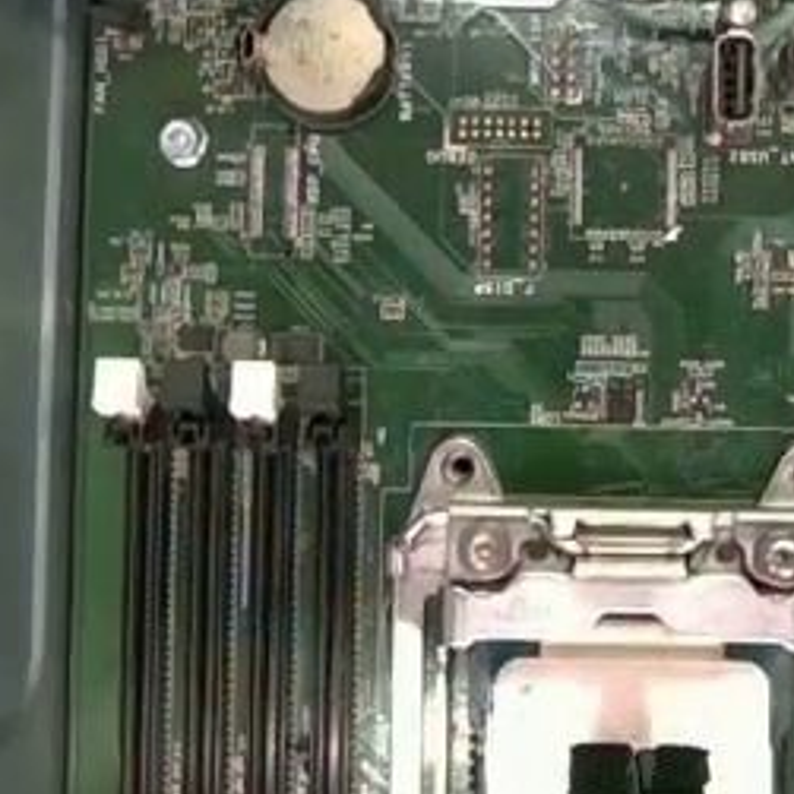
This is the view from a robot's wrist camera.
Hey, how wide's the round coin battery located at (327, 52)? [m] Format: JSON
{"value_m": 0.022}
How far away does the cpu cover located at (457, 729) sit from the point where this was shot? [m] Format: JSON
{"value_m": 0.197}
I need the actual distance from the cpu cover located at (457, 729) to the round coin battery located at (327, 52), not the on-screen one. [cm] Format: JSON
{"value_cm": 10.9}
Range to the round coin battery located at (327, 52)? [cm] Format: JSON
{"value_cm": 20.0}
